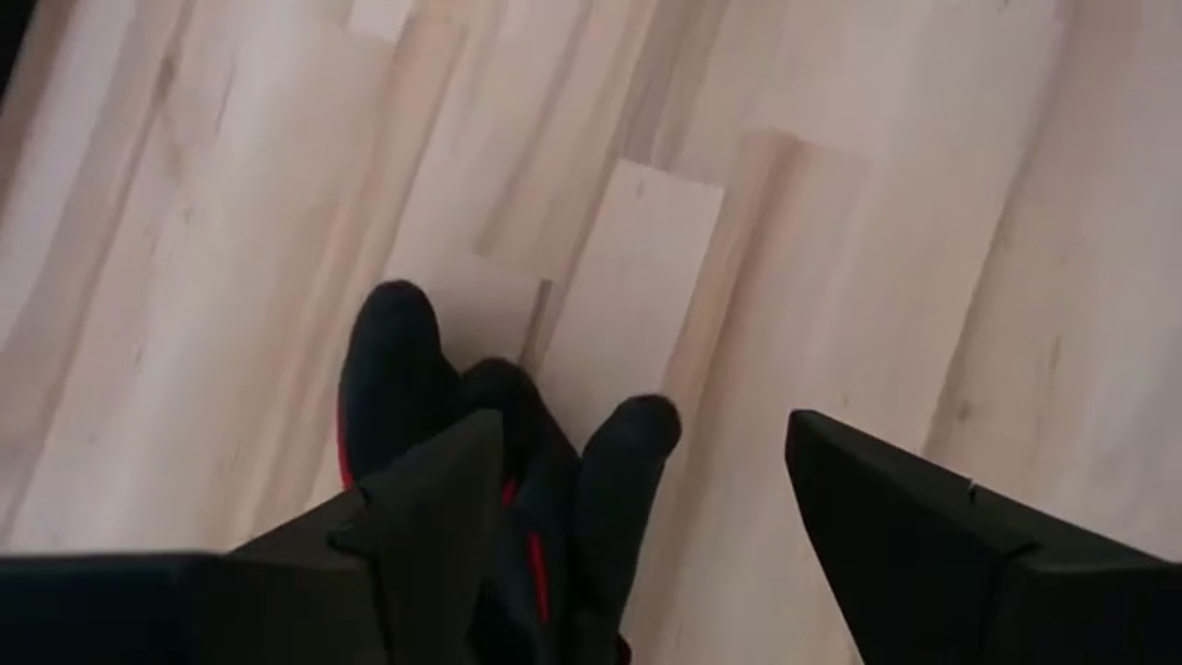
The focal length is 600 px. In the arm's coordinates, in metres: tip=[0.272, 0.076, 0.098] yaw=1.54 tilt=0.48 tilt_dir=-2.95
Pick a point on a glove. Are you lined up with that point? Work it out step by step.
Glove: pixel (621, 484)
Going straight down, the gripper lands at: (655, 431)
Gap right in the image ≈ -0.010 m
Gap up in the image ≈ -0.015 m
Image right, in the arm's axes = (cos(yaw), sin(yaw)) = (cos(1.54), sin(1.54)) = (0.031, 1.000)
Image up, in the arm's axes = (-sin(yaw), cos(yaw)) = (-1.000, 0.031)
Move = gap right * image right + gap up * image up = -0.010 * (0.031, 1.000) + (-0.015) * (-1.000, 0.031) = (0.015, -0.010) m
Goal = tip + move = (0.272, 0.076) + (0.015, -0.010) = (0.287, 0.066) m
Distance to move = sqrt(0.015^2 + (-0.010)^2) = 0.018 m
Lined up (within 0.02 m)? 0.018 < 0.02, so yes
